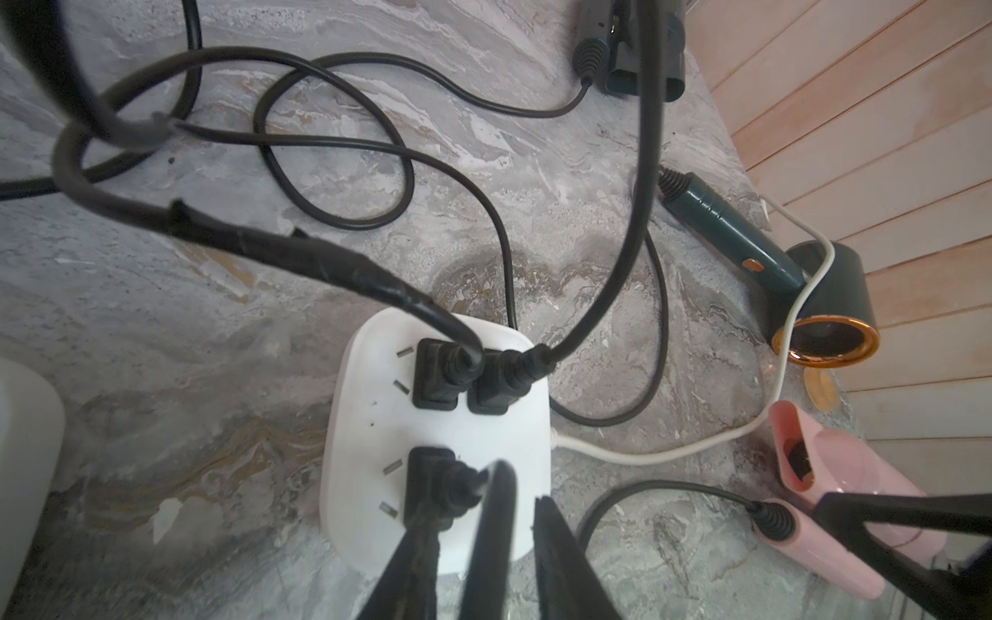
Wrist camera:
> Which of the plug located at (429, 483) and the white power strip located at (376, 429) is closer to the fingertips of the robot arm?
I'd say the plug.
